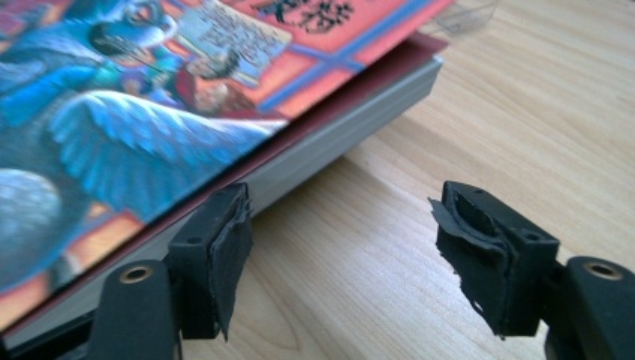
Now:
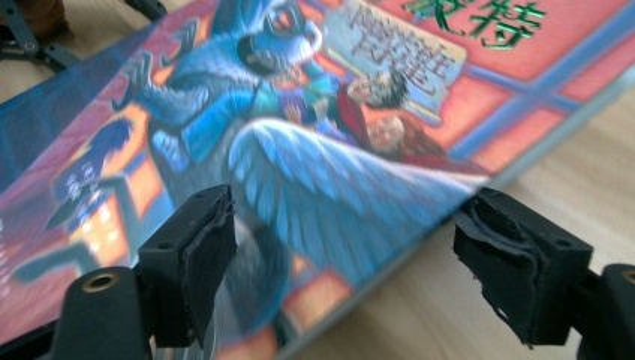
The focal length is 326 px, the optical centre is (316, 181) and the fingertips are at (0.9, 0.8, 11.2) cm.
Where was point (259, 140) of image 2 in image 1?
[90, 108]
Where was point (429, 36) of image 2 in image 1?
[266, 26]
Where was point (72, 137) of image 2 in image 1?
out of view
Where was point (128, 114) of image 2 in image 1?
out of view
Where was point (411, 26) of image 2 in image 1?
[254, 19]
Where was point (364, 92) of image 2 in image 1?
[202, 67]
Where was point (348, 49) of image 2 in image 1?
[197, 36]
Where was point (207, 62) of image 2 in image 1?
[50, 41]
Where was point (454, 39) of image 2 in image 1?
[285, 28]
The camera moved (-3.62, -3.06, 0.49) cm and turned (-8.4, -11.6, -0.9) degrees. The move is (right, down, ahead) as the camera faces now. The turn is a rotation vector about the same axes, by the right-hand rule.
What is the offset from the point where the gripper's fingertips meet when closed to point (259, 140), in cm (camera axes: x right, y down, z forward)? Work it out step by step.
Same point in image 1: (90, 108)
Lens distortion: small
Corrected for the turn = (90, 108) rotated by (8.4, 11.6, 0.9) degrees = (171, 64)
Disparity in x = 171 − 259 = -88 px
Pixels from centre = 171 − 316 = -145 px
Depth = (focal length × move right − pixels from centre × move ahead) / disparity = (326 × (-3.62) − (-145) × 0.49) / (-88) = (-1180.12 − (-71.05)) / (-88) = -1109.07 / (-88) = 12.6 cm
Right of the camera = (x − centre x) × depth / focal length = (259 − 316) × 12.6 / 326 = -2.2 cm
Down from the camera = (y − centre y) × depth / focal length = (140 − 181) × 12.6 / 326 = -1.6 cm
From the fingertips = (right, down, depth) − fingertips = (-2.2, -1.6, 12.6) − (0.9, 0.8, 11.2) = (-3.1, -2.4, 1.4) cm
Between the fingers? no
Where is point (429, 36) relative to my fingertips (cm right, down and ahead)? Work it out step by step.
Same point in image 1: (266, 26)
Lens distortion: small
Corrected for the turn = (266, 26) rotated by (8.4, 11.6, 0.9) degrees = (334, -36)
Disparity in x = 334 − 429 = -95 px
Pixels from centre = 334 − 316 = 18 px
Depth = (focal length × move right − pixels from centre × move ahead) / disparity = (326 × (-3.62) − 18 × 0.49) / (-95) = (-1180.12 − 8.82) / (-95) = -1188.94 / (-95) = 12.5 cm
Right of the camera = (x − centre x) × depth / focal length = (429 − 316) × 12.5 / 326 = 4.3 cm
Down from the camera = (y − centre y) × depth / focal length = (36 − 181) × 12.5 / 326 = -5.6 cm
From the fingertips = (right, down, depth) − fingertips = (4.3, -5.6, 12.5) − (0.9, 0.8, 11.2) = (3.4, -6.4, 1.3) cm
Between the fingers? no
